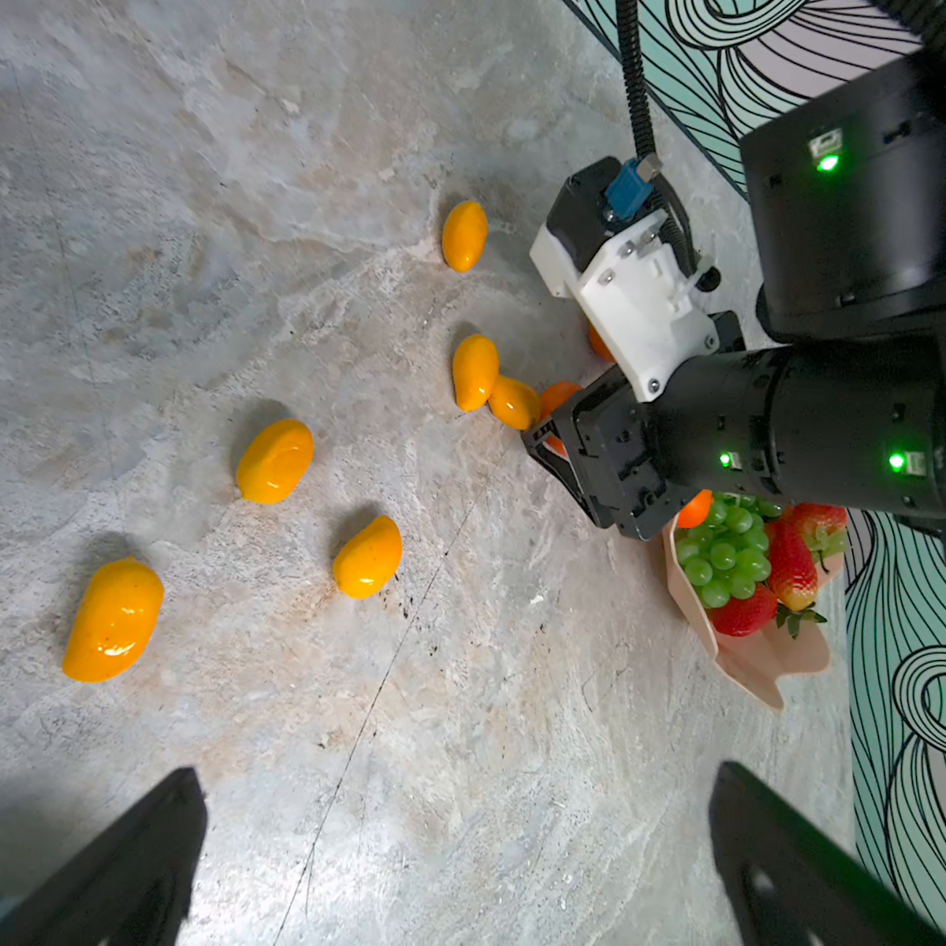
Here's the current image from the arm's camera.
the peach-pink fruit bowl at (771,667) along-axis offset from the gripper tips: 236 mm.
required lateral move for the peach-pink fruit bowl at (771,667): Right.
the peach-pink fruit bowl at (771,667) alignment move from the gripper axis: Right 237 mm and down 209 mm.
